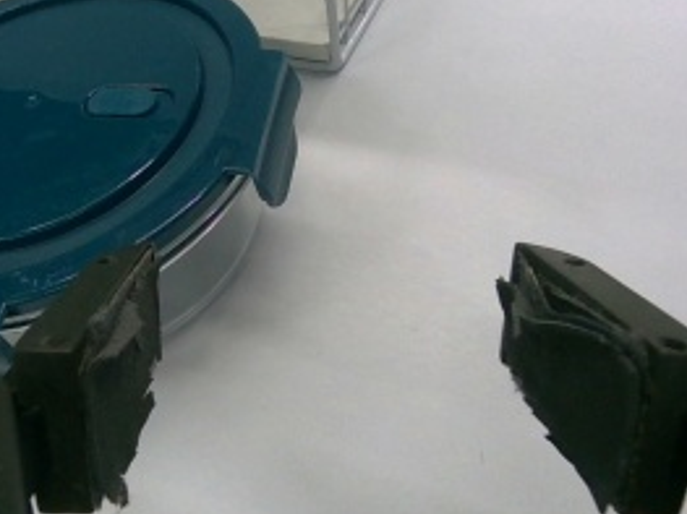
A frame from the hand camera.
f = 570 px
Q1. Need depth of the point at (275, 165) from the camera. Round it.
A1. 16 centimetres

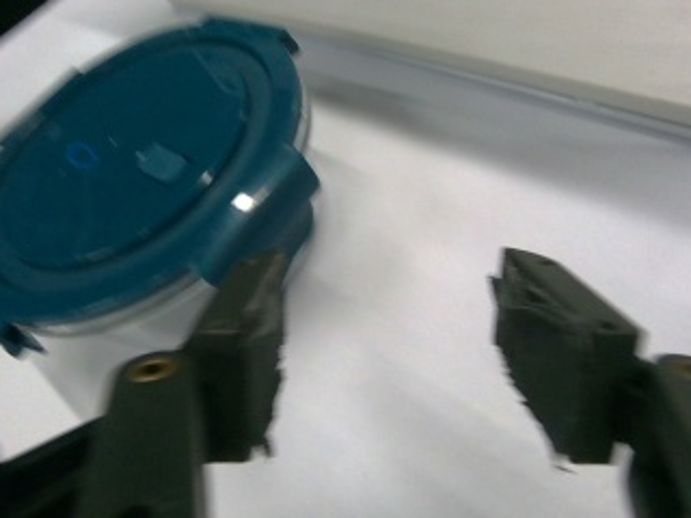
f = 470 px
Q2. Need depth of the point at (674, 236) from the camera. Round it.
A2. 17 centimetres

